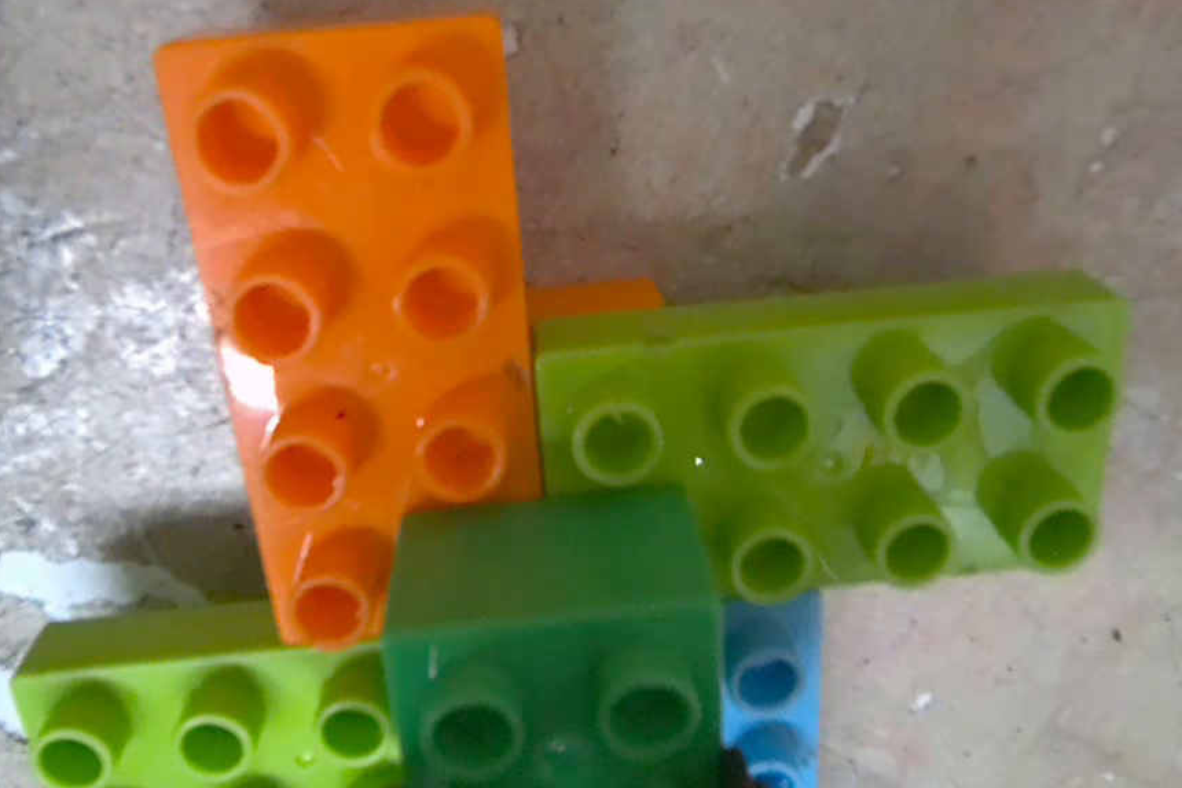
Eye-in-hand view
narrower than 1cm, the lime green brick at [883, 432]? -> no
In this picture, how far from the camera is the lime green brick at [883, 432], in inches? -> 3.8
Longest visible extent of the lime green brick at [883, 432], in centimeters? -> 6.0
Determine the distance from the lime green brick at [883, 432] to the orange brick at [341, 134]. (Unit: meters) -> 0.061
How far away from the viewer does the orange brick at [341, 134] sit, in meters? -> 0.087
